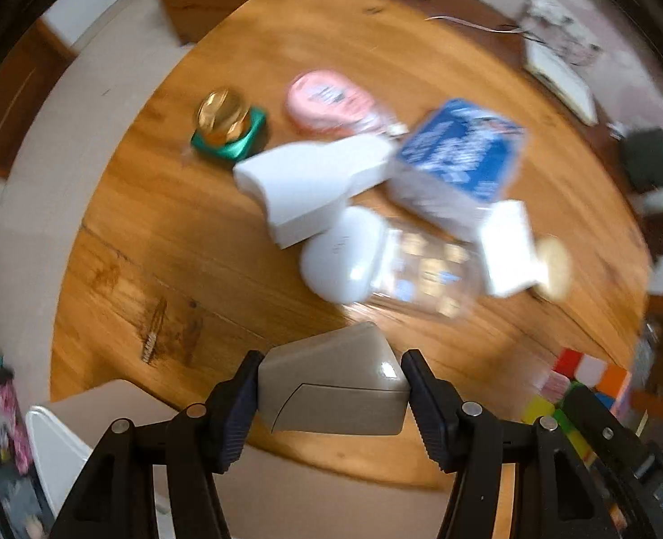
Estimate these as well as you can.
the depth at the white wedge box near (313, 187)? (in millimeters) 134 mm
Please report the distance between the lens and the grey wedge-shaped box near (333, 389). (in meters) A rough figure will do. 0.10 m
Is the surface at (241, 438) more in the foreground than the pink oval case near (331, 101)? yes
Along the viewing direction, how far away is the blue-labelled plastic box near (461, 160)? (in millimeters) 120 mm
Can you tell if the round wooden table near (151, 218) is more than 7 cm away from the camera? yes
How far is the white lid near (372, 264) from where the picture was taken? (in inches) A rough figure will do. 6 in
